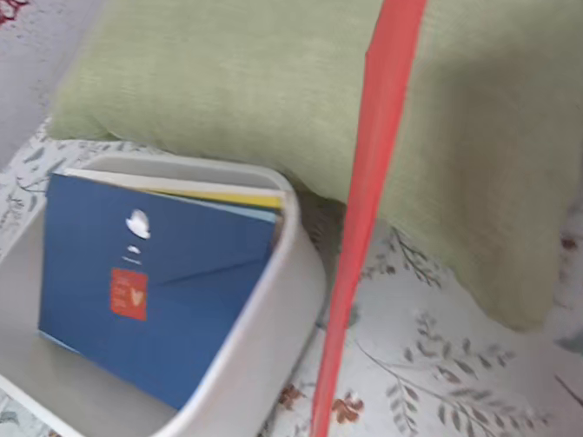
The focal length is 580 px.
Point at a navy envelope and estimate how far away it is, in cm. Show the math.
Position in the image: (142, 301)
Opposite edges: (127, 381), (163, 196)
Size in the image = sqrt((163 - 127)^2 + (381 - 196)^2) = 188 px
Physical size: about 10.8 cm
Depth = focal length * physical size / size in the image = 580 * 10.8 / 188 = 33.3 cm
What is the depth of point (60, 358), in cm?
40.7
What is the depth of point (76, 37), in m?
0.794
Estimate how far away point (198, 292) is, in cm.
31.6
